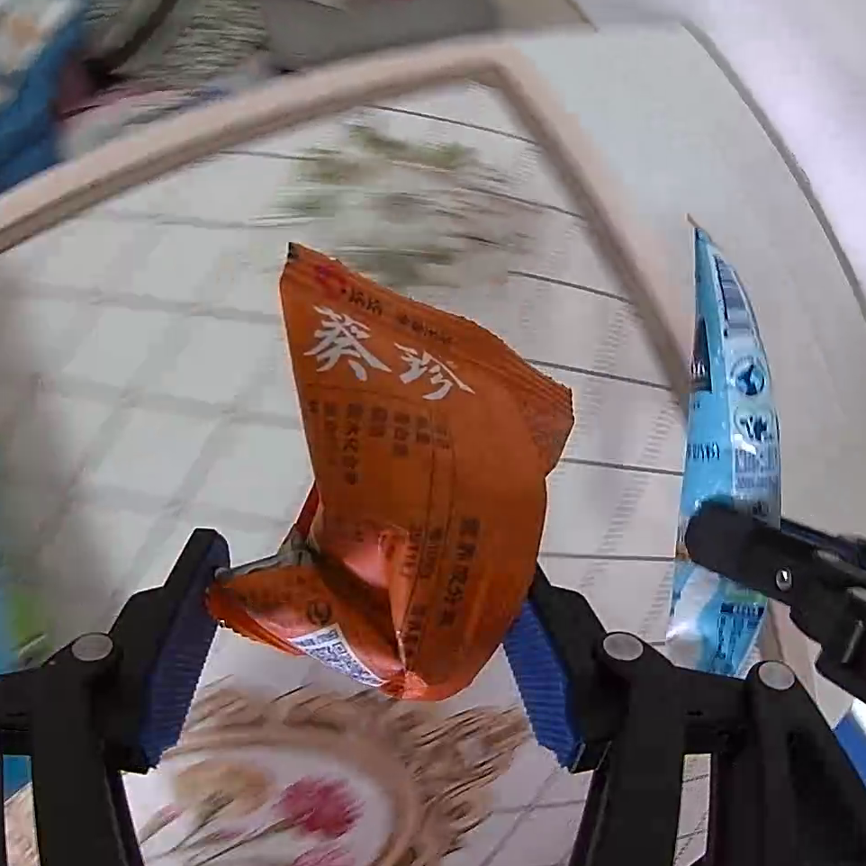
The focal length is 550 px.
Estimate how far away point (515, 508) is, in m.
0.097
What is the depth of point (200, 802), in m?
0.251
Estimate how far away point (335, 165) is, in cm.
33.7
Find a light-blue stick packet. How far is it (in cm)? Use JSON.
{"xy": [732, 428], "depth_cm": 15.8}
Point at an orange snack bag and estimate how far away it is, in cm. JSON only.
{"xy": [401, 571], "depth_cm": 9.3}
